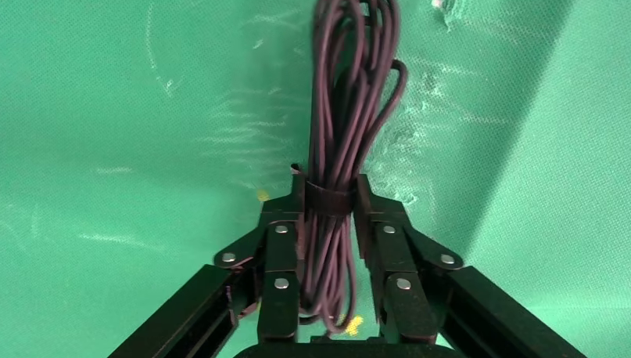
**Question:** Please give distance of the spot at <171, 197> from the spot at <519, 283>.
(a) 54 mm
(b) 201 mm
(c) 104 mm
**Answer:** (b) 201 mm

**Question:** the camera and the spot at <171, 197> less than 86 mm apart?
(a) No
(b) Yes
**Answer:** (a) No

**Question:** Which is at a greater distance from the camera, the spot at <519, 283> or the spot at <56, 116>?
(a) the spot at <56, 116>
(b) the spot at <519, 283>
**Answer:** (b) the spot at <519, 283>

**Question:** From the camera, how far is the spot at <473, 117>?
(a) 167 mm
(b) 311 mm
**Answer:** (a) 167 mm

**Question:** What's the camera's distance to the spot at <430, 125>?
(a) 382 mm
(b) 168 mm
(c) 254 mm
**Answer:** (b) 168 mm

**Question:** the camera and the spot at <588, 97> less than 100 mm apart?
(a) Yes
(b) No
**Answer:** (b) No

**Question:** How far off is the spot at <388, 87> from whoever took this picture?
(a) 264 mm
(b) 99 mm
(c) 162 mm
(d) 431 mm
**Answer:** (c) 162 mm

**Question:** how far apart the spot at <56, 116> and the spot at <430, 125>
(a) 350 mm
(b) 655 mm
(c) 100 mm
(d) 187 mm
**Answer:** (d) 187 mm

